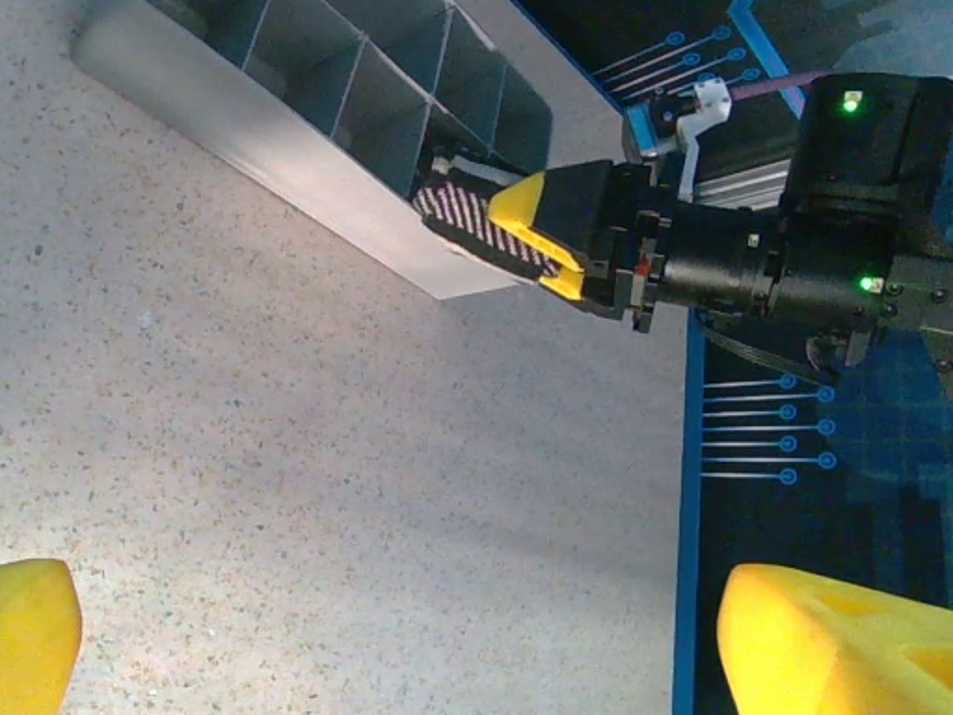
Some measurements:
Input: How far forward, along the gripper's axis, is the black motor blocks at (881, 168) from the tips of the jaws?
Output: Approx. 10.5 inches.
Input: right of the claw: the black motor blocks at (881, 168)?
Output: Yes.
